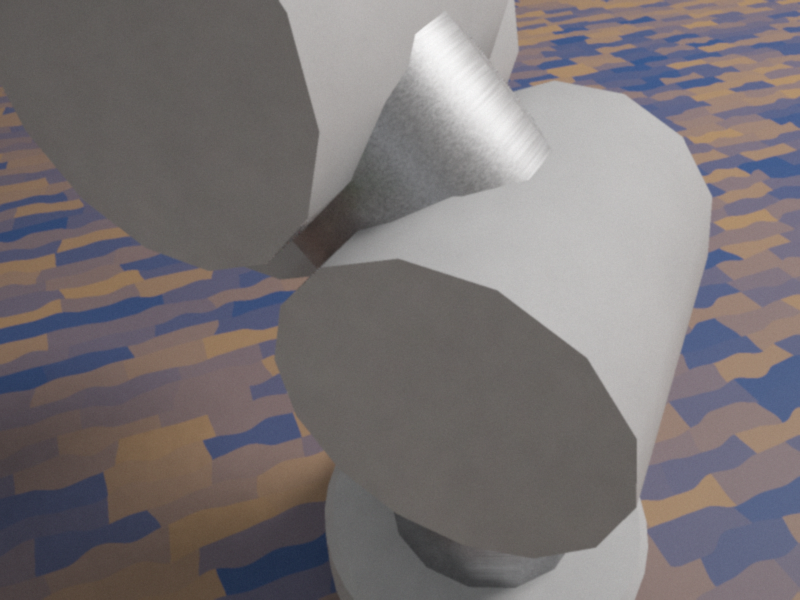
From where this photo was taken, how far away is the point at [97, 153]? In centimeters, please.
18.5 centimetres

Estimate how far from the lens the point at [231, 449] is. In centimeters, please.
36.2 centimetres

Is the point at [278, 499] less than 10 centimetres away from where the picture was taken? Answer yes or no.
no

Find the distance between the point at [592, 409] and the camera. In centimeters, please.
15.2 centimetres

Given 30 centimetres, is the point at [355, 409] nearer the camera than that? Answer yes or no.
yes

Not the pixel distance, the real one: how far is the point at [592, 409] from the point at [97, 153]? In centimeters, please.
14.8 centimetres

